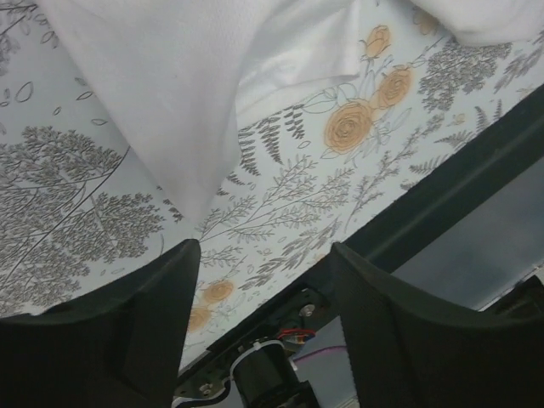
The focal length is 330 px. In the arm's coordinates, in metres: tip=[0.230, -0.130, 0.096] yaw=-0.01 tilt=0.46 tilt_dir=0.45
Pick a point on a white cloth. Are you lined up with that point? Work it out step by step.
White cloth: at (155, 84)
Where the gripper would land: (210, 160)
Offset right in the image ≈ -0.025 m
Offset up in the image ≈ 0.054 m
Image right, in the arm's axes = (cos(yaw), sin(yaw)) = (cos(-0.01), sin(-0.01)) = (1.000, -0.010)
Image up, in the arm's axes = (-sin(yaw), cos(yaw)) = (0.010, 1.000)
Move = offset right * image right + offset up * image up = -0.025 * (1.000, -0.010) + 0.054 * (0.010, 1.000) = (-0.024, 0.054) m
New position = tip + move = (0.230, -0.130) + (-0.024, 0.054) = (0.206, -0.076) m
Distance to move = sqrt((-0.024)^2 + 0.054^2) = 0.059 m
Lined up (within 0.02 m)? 0.059 >= 0.02, so no
